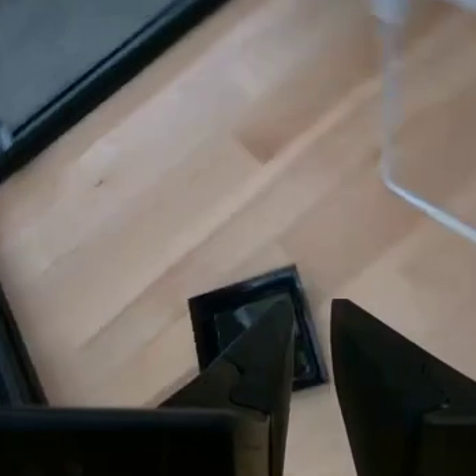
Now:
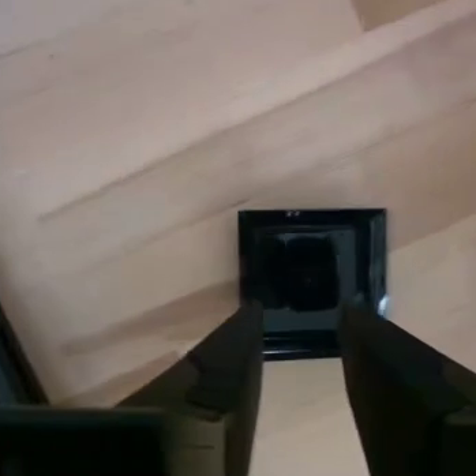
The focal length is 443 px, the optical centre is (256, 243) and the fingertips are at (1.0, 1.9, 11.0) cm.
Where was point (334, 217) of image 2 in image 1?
[268, 285]
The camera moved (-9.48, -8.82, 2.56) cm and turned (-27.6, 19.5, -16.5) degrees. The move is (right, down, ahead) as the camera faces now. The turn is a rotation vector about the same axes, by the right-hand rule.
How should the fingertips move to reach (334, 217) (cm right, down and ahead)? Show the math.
Same point in image 1: (268, 285)
Lens distortion: small
With the camera's turn undone = (268, 285) rotated by (27.6, -19.5, 16.5) degrees = (126, 37)
Disparity in x = 126 - 334 = -208 px
Pixels from centre = 126 - 256 = -130 px
Depth = (focal length * move right - pixels from centre * move ahead) / disparity = (443 * (-9.48) - (-130) * 2.56) / (-208) = (-4199.64 - (-332.8)) / (-208) = -3866.84 / (-208) = 18.6 cm
Right of the camera = (x - centre x) * depth / focal length = (334 - 256) * 18.6 / 443 = 3.3 cm
Down from the camera = (y - centre y) * depth / focal length = (217 - 243) * 18.6 / 443 = -1.1 cm
Offset = (right, down, depth) - fingertips = (3.3, -1.1, 18.6) - (1.0, 1.9, 11.0) = (2.3, -3.0, 7.6) cm
Between the fingers? no
